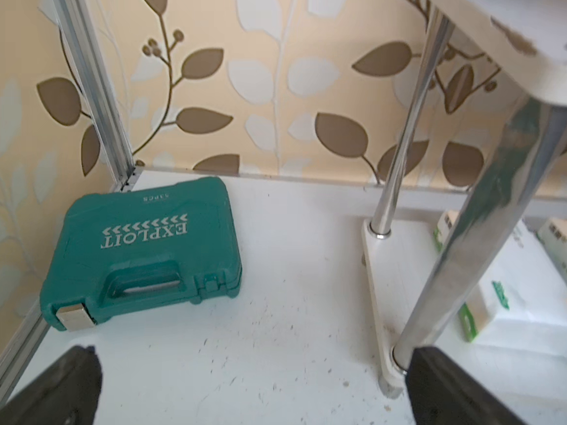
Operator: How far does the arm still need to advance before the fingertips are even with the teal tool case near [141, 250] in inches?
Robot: 11.2
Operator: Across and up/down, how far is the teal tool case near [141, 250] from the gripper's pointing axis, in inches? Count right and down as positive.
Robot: (-5.8, 7.4)
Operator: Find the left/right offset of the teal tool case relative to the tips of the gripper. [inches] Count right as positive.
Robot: -5.8
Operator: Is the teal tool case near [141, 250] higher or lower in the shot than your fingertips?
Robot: higher
